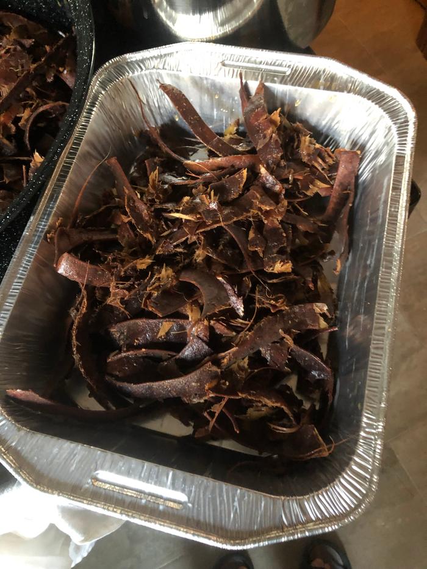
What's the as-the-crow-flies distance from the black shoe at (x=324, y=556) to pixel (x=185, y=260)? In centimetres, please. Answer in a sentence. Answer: Measured point to point, the black shoe at (x=324, y=556) and pixel (x=185, y=260) are 77.0 cm apart.
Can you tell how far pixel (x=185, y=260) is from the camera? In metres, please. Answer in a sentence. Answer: Pixel (x=185, y=260) has a depth from the camera of 1.069 m.
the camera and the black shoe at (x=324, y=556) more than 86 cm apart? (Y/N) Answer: Y
